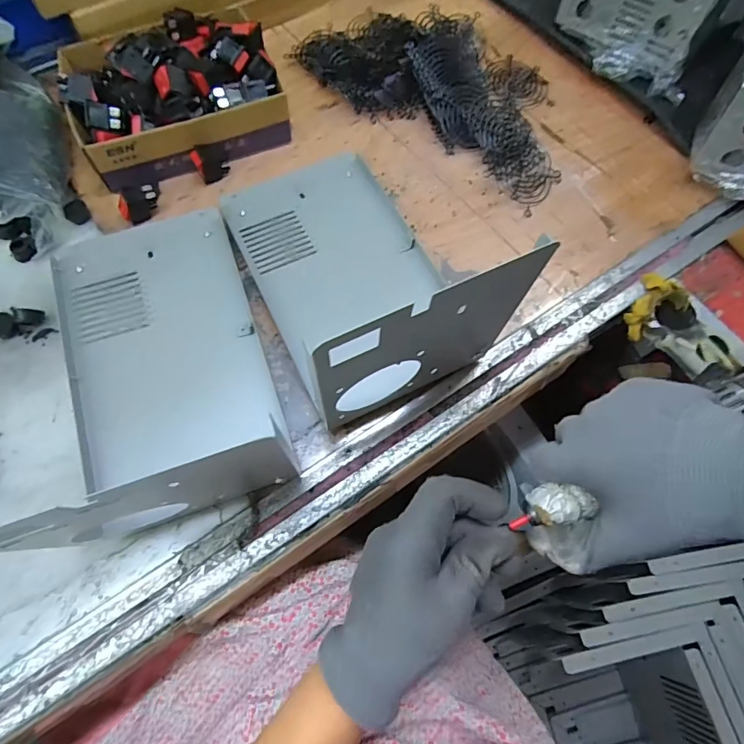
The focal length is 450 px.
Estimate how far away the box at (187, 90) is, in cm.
47.6
